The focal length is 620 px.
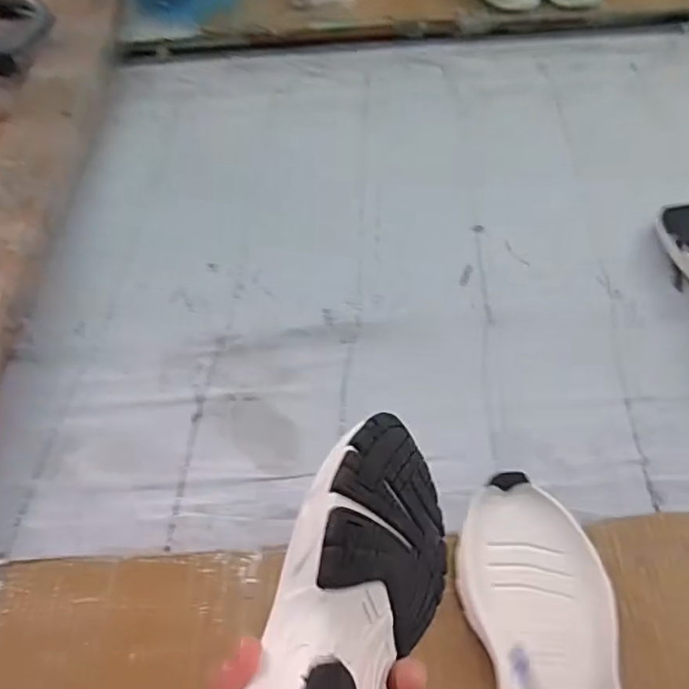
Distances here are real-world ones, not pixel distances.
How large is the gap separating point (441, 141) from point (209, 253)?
1.097 ft

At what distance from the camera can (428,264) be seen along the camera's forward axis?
690 millimetres

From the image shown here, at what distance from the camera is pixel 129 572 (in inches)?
17.07

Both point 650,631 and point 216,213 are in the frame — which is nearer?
point 650,631

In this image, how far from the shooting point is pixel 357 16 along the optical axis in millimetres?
1059

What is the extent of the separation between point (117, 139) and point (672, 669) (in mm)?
873

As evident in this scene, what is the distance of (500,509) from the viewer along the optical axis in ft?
1.388

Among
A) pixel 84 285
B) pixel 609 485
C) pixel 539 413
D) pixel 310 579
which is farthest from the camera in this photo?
pixel 84 285

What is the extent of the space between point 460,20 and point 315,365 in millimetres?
659

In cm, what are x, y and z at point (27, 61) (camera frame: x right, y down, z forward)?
(-42.7, -36.8, 97.6)

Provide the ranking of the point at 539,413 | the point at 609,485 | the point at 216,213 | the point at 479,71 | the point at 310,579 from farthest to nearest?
the point at 479,71
the point at 216,213
the point at 539,413
the point at 609,485
the point at 310,579

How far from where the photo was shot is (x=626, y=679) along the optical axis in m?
0.353

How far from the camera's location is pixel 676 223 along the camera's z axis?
673 millimetres

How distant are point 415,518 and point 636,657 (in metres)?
0.199

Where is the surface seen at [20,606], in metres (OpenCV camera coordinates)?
(-0.229, 0.189, 0.430)

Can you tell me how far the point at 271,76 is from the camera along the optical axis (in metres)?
0.986

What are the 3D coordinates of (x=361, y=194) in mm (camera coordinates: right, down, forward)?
(26, -168, 789)

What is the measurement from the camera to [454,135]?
860mm

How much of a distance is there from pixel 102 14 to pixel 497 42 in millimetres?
573

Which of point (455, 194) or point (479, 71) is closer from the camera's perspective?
point (455, 194)

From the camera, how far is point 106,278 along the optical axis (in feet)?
2.394

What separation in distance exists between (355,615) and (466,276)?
0.482m
